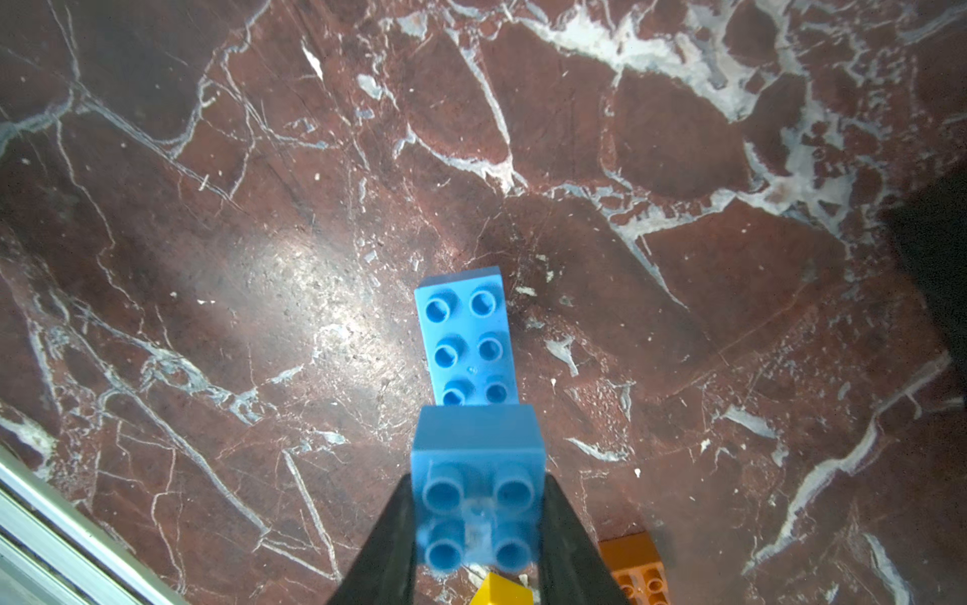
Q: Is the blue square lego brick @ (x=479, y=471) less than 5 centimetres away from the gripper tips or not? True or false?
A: true
